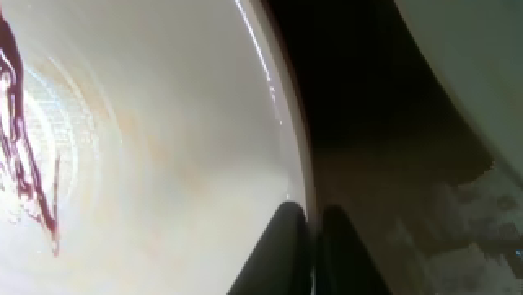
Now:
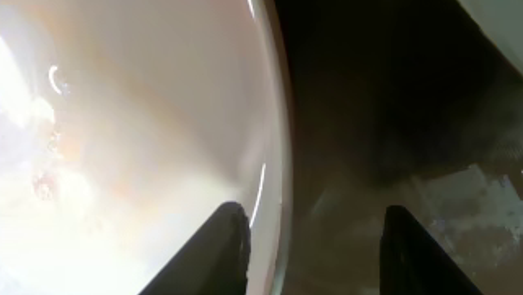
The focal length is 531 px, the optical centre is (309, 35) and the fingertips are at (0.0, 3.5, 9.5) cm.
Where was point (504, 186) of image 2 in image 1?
[501, 264]
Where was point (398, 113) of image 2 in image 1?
[404, 193]
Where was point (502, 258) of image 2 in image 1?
out of view
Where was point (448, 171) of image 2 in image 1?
[450, 249]
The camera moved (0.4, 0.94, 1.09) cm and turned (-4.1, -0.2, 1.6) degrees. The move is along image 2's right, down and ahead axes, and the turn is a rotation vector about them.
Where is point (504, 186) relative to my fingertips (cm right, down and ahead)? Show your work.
In image 1: (501, 264)
Lens distortion: small
Corrected for the turn = (501, 264) rotated by (4.1, 0.2, -1.6) degrees = (503, 215)
Shift in y = 215 - 186 = 29 px
Pixels from centre = 215 - 35 = 180 px
Depth = (focal length * move down - pixels from centre * move ahead) / shift = (531 * 0.94 - 180 * 1.09) / 29 = (499.14 - 196.2) / 29 = 302.94 / 29 = 10.4 cm
Right of the camera = (x - centre x) * depth / focal length = (504 - 309) * 10.4 / 531 = 3.8 cm
Down from the camera = (y - centre y) * depth / focal length = (186 - 35) * 10.4 / 531 = 3.0 cm
Offset = (right, down, depth) - fingertips = (3.8, 3.0, 10.4) - (0.0, 3.5, 9.5) = (3.8, -0.5, 0.9) cm
If I closed now, would that point be between the fingertips? maybe
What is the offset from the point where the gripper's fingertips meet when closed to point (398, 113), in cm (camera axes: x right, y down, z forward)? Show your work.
In image 1: (404, 193)
Lens distortion: small
Corrected for the turn = (404, 193) rotated by (4.1, 0.2, -1.6) degrees = (408, 150)
Shift in y = 150 - 113 = 37 px
Pixels from centre = 150 - 35 = 115 px
Depth = (focal length * move down - pixels from centre * move ahead) / shift = (531 * 0.94 - 115 * 1.09) / 37 = (499.14 - 125.35) / 37 = 373.79 / 37 = 10.1 cm
Right of the camera = (x - centre x) * depth / focal length = (398 - 309) * 10.1 / 531 = 1.7 cm
Down from the camera = (y - centre y) * depth / focal length = (113 - 35) * 10.1 / 531 = 1.5 cm
Offset = (right, down, depth) - fingertips = (1.7, 1.5, 10.1) - (0.0, 3.5, 9.5) = (1.7, -2.0, 0.6) cm
If I closed now, would that point be between the fingertips? maybe
